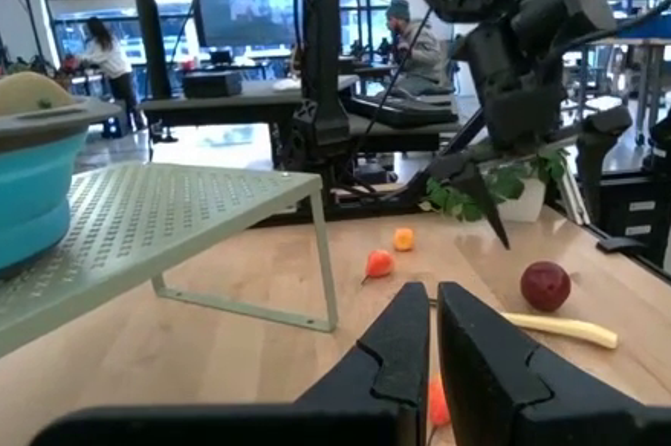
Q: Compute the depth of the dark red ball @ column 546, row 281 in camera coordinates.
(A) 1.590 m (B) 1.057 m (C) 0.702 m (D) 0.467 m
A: (D)
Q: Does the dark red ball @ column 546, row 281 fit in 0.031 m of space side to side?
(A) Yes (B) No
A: (B)
